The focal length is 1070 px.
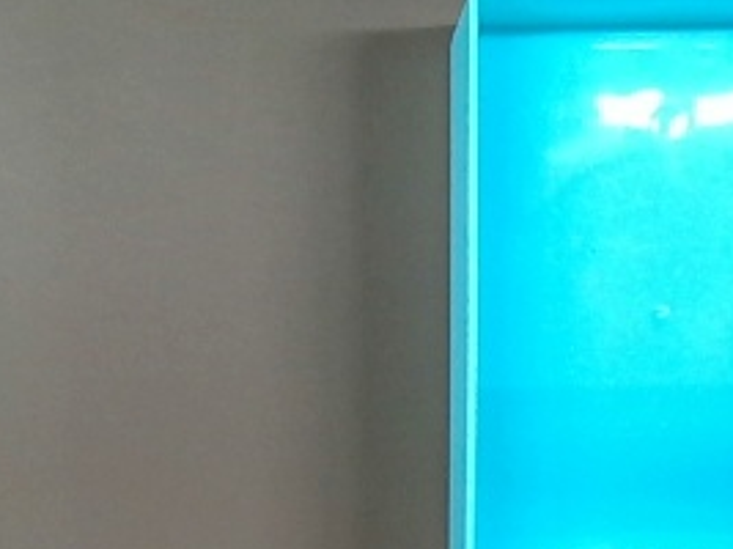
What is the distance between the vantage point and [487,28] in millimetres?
561

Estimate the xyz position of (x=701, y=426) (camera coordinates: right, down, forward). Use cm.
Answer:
(17.8, 8.2, 57.6)

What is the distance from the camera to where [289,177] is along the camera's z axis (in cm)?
55.4

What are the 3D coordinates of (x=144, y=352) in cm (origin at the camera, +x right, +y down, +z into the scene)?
(-11.6, 4.1, 54.9)

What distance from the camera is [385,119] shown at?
55.8 centimetres

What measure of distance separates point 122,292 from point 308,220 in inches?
4.07

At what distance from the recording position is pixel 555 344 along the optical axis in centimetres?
56.9

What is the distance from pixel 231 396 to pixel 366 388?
71 mm

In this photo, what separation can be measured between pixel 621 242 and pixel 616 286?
0.90 inches

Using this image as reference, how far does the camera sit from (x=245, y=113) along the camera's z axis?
1.810 ft

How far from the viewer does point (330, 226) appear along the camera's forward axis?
55.6 cm

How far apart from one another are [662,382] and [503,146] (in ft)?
0.494

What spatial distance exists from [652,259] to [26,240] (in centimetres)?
32.5

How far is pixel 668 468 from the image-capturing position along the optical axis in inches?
22.64

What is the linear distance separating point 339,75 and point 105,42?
0.119 meters

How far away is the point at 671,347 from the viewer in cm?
57.4

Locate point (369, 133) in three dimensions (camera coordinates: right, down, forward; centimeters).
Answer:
(0.0, -7.1, 55.7)

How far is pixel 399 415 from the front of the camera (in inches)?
22.07
